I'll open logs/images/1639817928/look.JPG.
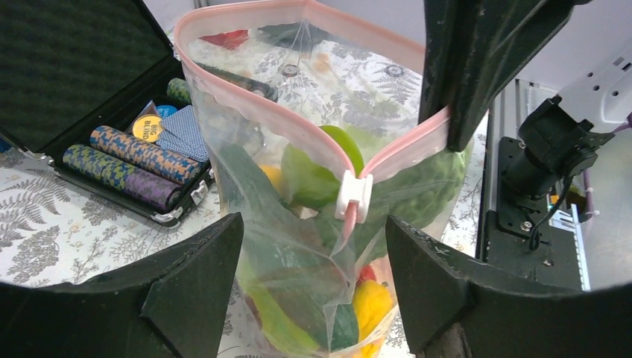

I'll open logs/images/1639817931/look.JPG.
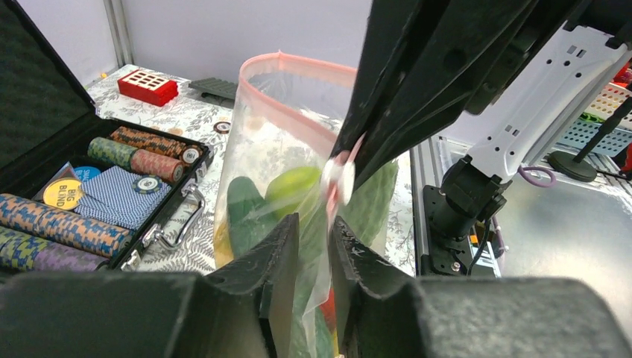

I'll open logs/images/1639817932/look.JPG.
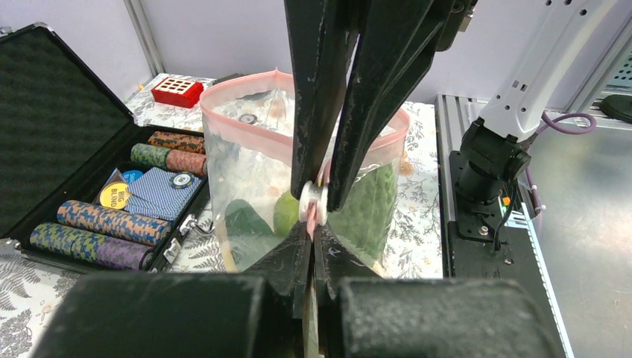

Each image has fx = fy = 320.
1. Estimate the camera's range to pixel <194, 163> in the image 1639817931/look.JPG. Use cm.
Around 51.1 cm.
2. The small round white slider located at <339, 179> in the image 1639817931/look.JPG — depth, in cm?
11.5 cm from the camera.
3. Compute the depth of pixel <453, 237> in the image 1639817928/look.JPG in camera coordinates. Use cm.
About 44.5 cm.
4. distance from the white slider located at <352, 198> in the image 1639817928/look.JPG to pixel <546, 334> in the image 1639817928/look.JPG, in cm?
Roughly 6.3 cm.
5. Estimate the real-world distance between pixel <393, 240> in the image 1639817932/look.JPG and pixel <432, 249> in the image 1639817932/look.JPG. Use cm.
They're about 5.9 cm apart.
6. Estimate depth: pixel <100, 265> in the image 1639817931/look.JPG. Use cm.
It's 36.1 cm away.
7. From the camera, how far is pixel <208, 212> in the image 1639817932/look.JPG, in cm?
52.2 cm.
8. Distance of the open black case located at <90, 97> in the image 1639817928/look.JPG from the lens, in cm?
It's 49.2 cm away.
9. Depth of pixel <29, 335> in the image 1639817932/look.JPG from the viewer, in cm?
About 39.0 cm.
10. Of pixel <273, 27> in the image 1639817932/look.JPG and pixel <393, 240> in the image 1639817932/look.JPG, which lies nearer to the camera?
Pixel <393, 240> in the image 1639817932/look.JPG sits closer.
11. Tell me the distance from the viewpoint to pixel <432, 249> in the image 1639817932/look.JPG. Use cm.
Close to 47.6 cm.
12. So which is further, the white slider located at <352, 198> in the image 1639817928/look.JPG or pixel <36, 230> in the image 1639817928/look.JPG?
Pixel <36, 230> in the image 1639817928/look.JPG is more distant.
